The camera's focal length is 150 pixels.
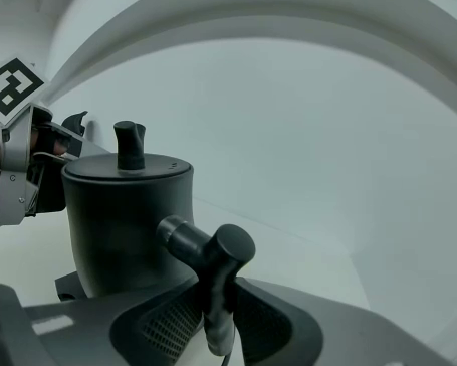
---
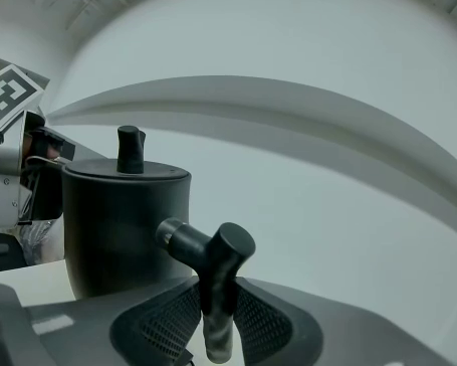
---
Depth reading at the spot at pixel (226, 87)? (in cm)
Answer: 49.4 centimetres
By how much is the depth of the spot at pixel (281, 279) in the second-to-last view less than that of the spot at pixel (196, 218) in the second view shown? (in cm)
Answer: 31.6 centimetres
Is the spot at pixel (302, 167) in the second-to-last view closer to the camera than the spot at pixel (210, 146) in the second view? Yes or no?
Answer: yes
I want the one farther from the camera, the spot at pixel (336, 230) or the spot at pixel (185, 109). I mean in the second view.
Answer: the spot at pixel (185, 109)
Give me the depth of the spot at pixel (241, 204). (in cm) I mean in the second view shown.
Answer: 52.5 centimetres
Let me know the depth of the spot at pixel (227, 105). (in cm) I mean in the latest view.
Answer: 60.0 centimetres
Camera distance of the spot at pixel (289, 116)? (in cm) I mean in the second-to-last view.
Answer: 38.8 centimetres
